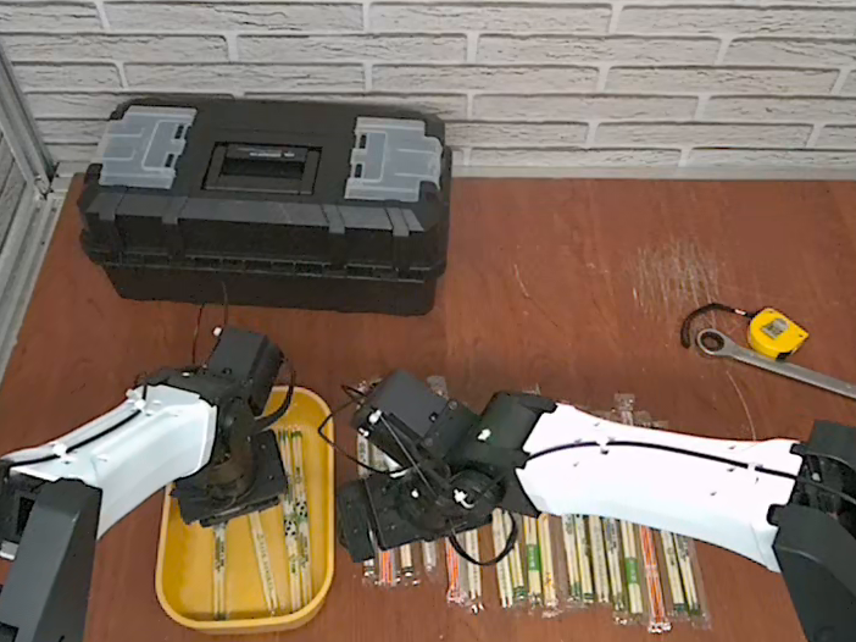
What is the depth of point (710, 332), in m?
1.065
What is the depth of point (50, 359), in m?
1.044
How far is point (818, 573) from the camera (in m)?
0.456
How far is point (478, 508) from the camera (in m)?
0.631
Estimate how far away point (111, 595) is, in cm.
86.8
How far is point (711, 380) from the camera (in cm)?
102.8
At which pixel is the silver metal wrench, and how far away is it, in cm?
(717, 344), 105.3 cm
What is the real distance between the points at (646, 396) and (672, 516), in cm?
47.9
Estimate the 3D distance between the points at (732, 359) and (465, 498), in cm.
54.3
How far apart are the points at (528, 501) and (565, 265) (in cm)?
56.1
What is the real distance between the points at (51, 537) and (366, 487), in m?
0.335
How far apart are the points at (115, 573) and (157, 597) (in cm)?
10.6
